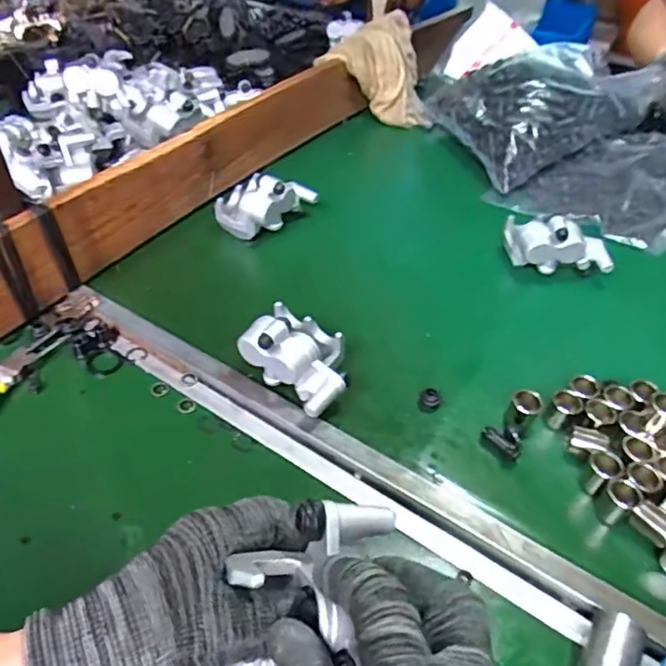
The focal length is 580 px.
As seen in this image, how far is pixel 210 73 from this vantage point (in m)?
0.889

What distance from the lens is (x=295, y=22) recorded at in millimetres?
1147

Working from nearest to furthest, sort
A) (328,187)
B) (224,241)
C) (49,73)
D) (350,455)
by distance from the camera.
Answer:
(350,455) → (224,241) → (328,187) → (49,73)

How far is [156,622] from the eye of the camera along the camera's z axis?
0.223 metres

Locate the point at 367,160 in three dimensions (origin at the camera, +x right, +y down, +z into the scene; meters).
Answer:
(0.050, -0.246, 0.831)

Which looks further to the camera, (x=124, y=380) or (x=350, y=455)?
(x=124, y=380)

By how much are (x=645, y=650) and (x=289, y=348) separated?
31.4 cm

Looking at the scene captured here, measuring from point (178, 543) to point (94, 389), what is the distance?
295 mm

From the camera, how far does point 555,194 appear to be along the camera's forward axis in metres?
0.740

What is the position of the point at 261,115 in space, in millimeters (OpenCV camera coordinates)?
(-87, -265, 710)

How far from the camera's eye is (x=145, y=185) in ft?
2.017

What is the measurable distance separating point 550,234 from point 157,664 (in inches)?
20.67

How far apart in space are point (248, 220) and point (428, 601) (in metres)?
0.484

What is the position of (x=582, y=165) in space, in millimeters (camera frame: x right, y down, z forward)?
(338, -227, 789)

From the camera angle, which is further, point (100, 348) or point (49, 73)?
point (49, 73)

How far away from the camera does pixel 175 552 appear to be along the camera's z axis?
0.247m

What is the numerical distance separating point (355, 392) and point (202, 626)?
0.298 m

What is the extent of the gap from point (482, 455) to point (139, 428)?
0.282 meters

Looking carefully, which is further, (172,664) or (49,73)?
(49,73)

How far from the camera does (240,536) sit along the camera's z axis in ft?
0.888

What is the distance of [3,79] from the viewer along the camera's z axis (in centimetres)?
88.2

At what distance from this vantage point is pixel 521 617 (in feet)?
1.277

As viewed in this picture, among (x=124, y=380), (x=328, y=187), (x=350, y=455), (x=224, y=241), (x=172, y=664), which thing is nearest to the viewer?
(x=172, y=664)
